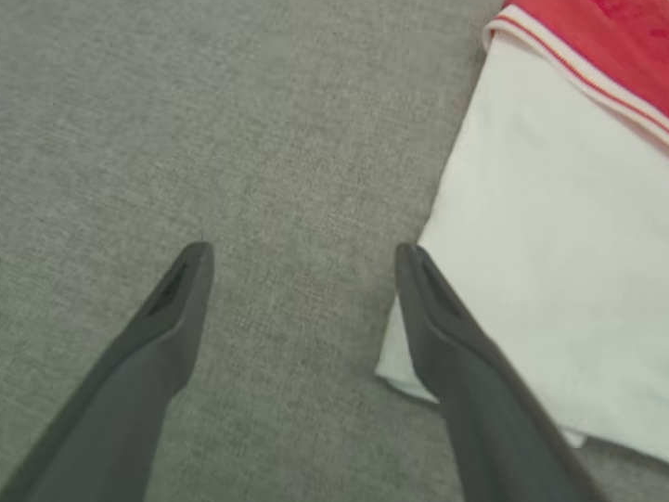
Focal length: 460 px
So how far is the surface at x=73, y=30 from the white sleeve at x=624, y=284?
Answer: Straight line: 7.5 inches.
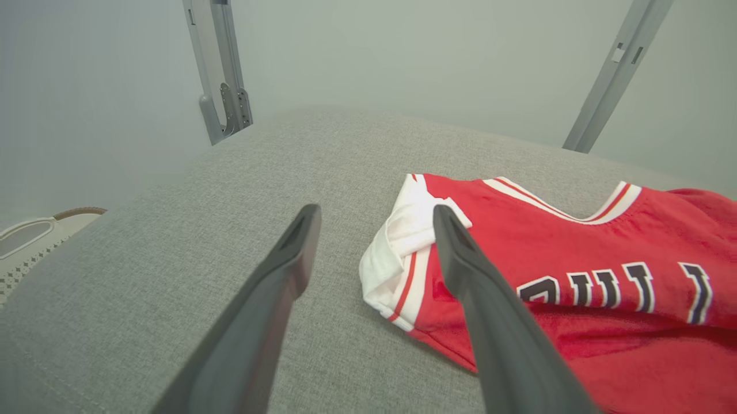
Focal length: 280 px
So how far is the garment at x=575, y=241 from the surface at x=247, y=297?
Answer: Straight line: 8.9 inches.
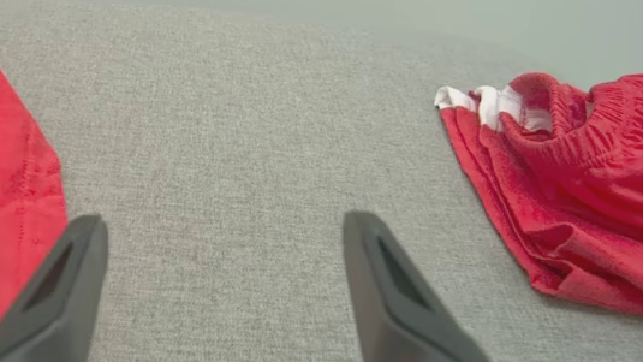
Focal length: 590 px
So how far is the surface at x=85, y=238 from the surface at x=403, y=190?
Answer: Straight line: 8.1 inches.
